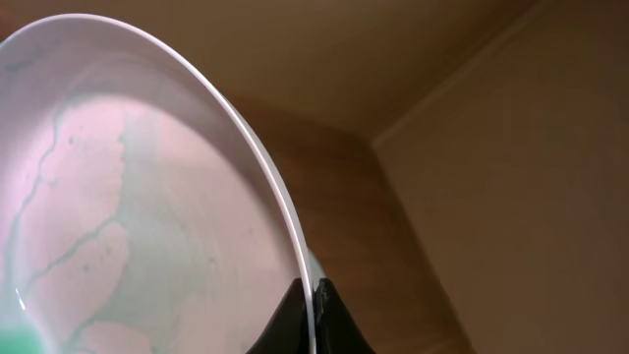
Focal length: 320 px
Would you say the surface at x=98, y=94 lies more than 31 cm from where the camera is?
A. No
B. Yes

A. No

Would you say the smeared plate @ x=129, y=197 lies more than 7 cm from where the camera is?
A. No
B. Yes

B. Yes

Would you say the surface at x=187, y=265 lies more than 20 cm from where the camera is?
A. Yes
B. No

B. No

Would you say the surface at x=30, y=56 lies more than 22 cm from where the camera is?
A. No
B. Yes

A. No

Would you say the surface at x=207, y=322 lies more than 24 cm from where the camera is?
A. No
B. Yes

A. No

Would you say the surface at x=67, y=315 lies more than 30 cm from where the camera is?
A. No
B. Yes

A. No

